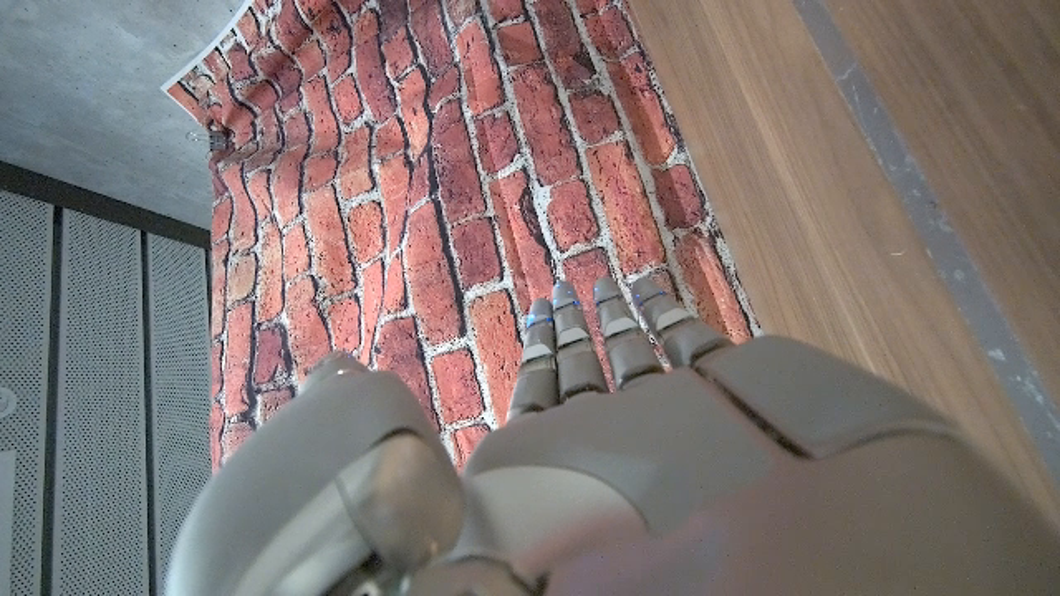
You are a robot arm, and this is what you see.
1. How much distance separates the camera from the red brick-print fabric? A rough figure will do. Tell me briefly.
It's 61 cm away.
